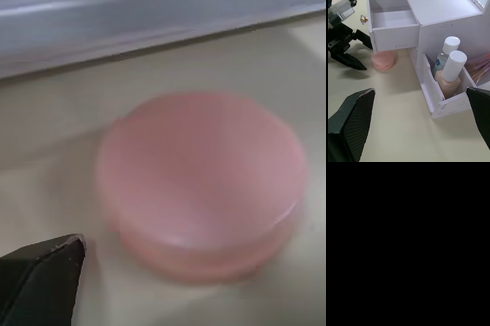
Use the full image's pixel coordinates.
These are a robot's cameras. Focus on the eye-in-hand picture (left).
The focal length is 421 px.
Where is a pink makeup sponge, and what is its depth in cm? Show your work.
Position in the image: (201, 182)
Edge pixels: (97, 187), (305, 187)
Size in the image = 305 − 97 = 208 px
Physical size ≈ 4.9 cm
Distance = focal length × physical size / size in the image = 421 × 4.9 / 208 = 9.9 cm
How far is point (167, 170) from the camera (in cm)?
9.7
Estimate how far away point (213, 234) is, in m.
0.090
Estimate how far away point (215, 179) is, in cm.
9.7
